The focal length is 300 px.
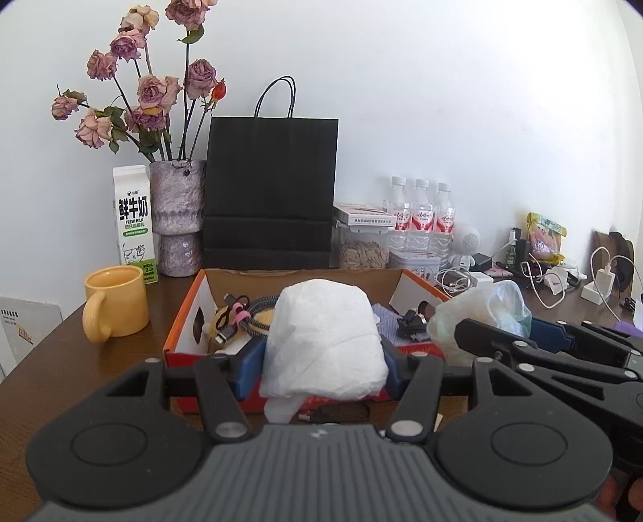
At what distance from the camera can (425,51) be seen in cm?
59.4

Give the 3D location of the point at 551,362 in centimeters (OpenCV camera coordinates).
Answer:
(10.1, 4.1, 9.8)

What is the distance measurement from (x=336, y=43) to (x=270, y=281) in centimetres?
58.1

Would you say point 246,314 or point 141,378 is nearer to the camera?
point 141,378

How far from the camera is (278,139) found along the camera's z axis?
1.750ft

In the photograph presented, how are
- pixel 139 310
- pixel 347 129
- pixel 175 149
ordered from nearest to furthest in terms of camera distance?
pixel 139 310
pixel 175 149
pixel 347 129

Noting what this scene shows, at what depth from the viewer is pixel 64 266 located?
633 mm

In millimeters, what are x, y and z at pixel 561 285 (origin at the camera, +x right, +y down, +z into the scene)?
(634, 45, 599)

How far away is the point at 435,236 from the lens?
0.689 m

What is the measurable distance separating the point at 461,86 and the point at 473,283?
522mm

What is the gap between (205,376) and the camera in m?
0.085

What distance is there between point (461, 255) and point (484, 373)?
27.78 inches

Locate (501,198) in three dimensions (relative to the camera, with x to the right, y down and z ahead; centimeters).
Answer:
(52.4, -20.3, 73.4)

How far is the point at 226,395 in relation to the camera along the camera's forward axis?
7.5cm

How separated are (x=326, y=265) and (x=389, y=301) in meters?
0.159

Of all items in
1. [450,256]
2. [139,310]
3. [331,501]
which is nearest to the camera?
[331,501]

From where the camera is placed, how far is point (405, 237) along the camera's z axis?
2.214 feet

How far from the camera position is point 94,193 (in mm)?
595

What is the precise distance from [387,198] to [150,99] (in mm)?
548

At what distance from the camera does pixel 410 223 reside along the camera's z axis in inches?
26.40

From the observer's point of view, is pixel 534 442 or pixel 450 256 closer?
pixel 534 442

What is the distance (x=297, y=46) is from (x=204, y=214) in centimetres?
45.1
